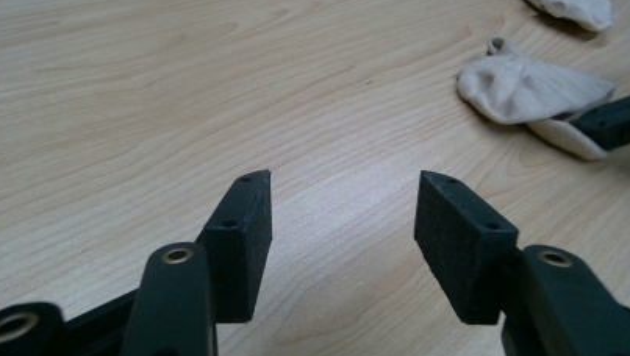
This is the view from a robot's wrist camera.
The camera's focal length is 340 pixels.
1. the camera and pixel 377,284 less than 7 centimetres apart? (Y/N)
N
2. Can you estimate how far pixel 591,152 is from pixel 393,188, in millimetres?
126 millimetres
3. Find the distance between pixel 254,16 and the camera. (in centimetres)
28.5 centimetres
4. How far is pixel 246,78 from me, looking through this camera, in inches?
9.2 inches
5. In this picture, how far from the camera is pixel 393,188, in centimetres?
18.7 centimetres
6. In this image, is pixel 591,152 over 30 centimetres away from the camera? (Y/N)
N
